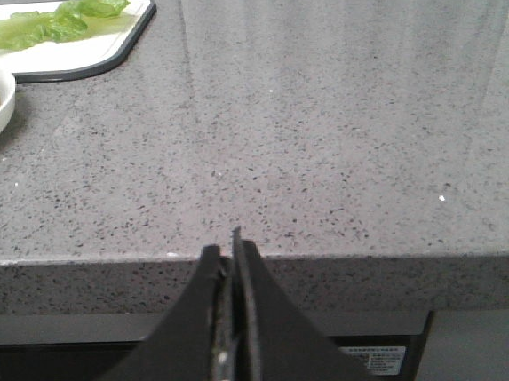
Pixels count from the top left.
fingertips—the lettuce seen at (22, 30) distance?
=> 40.3 cm.
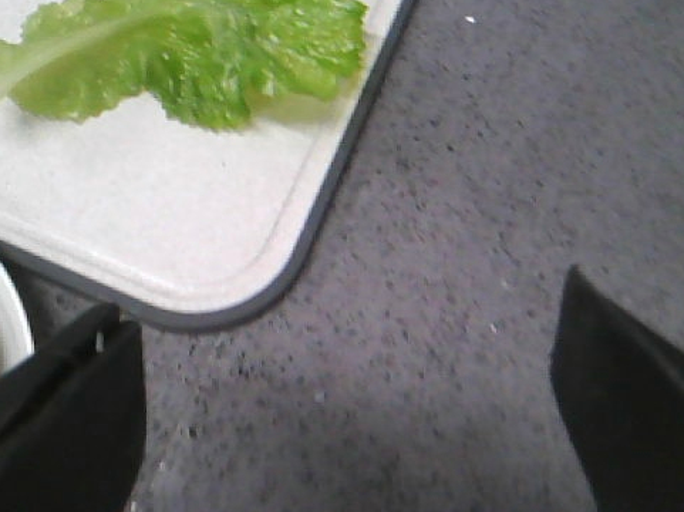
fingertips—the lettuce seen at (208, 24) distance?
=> 20.7 cm.
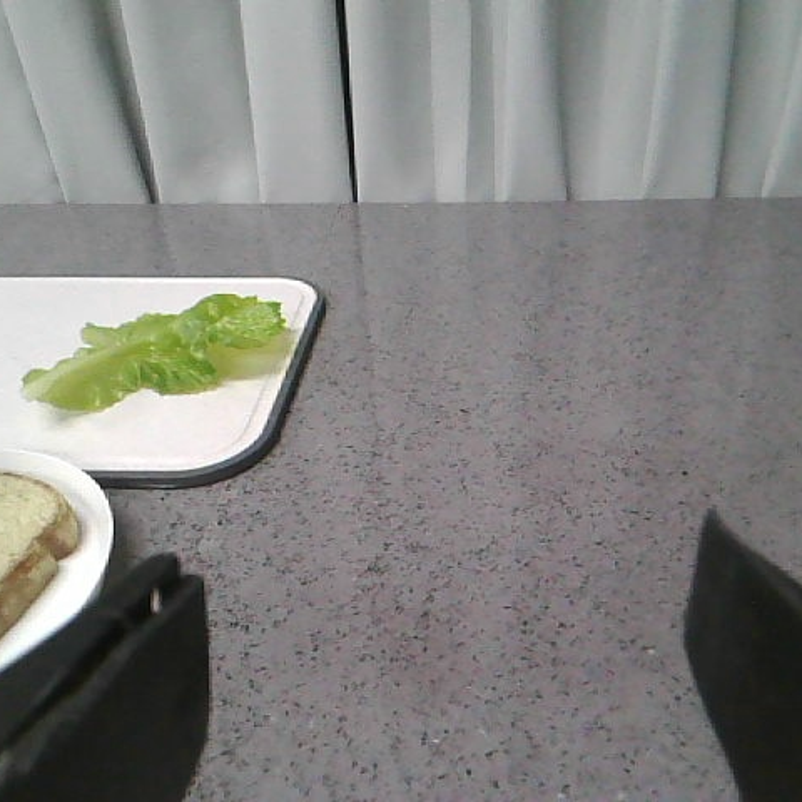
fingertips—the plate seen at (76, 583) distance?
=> 28.9 cm.
